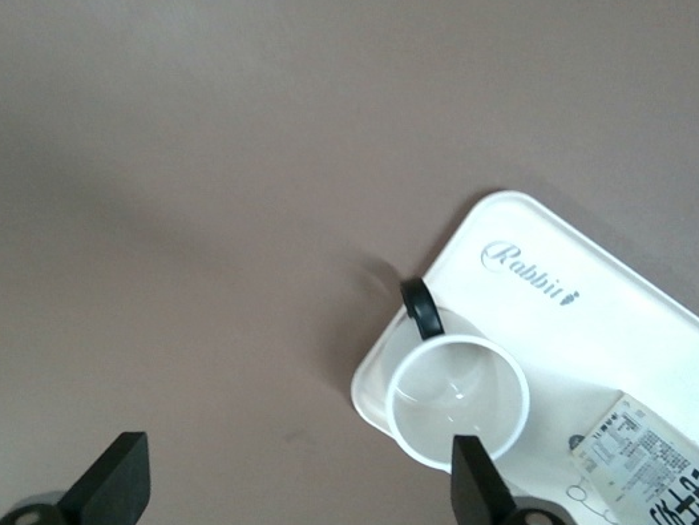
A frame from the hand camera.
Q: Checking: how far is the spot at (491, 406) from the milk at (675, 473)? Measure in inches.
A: Just about 5.0 inches.
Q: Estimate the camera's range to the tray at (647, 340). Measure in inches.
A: Close to 16.9 inches.
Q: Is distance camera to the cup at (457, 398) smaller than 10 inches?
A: No.
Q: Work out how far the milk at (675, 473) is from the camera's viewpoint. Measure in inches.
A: The camera is 14.1 inches from the milk at (675, 473).
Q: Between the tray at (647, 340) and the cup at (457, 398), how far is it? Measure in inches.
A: Somewhere around 6.5 inches.
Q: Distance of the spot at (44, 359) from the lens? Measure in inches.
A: 16.2 inches from the camera.
